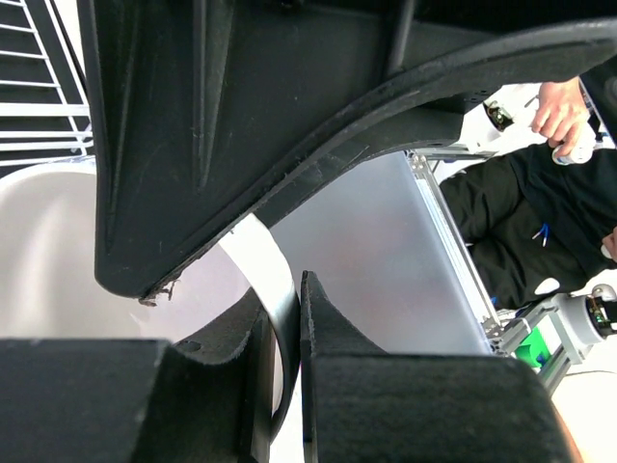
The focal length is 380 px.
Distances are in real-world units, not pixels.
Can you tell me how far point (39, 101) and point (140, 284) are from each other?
1.037 ft

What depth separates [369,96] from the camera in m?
0.073

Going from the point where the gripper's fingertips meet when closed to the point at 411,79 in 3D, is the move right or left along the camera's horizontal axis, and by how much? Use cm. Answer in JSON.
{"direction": "right", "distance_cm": 2.5}

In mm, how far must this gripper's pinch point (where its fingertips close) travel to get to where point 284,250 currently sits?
338

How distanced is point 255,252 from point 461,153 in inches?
36.03

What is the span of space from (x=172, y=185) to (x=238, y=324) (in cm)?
3.6

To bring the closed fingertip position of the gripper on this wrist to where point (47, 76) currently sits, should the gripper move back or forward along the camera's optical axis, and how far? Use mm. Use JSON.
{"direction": "forward", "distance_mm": 180}

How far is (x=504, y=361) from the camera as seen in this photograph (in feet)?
0.114

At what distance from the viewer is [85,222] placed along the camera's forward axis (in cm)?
14.2

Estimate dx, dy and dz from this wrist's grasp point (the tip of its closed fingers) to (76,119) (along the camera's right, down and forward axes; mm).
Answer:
(-197, -119, 179)

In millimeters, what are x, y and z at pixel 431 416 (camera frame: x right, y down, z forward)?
(10, 15, 30)

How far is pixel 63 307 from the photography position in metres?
0.152

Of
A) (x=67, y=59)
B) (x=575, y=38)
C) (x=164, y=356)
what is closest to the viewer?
(x=164, y=356)

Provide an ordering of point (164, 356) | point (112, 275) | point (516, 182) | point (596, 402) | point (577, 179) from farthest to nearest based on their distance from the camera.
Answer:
point (596, 402)
point (516, 182)
point (577, 179)
point (112, 275)
point (164, 356)

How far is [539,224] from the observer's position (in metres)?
0.847

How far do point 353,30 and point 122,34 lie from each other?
0.047m

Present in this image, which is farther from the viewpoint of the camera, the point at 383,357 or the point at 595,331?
the point at 595,331

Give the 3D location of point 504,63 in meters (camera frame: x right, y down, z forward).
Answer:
(0.035, -0.030, 0.066)

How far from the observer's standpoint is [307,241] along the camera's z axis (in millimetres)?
517

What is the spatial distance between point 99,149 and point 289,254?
40.9 cm

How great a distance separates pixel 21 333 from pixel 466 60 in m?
0.171

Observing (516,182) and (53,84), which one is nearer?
(53,84)

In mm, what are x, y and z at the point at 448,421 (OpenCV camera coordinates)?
(11, 15, 30)

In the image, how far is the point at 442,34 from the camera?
0.071 metres

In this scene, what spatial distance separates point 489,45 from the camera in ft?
0.208

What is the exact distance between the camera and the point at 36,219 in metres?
0.132

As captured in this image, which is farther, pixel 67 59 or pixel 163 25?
pixel 67 59
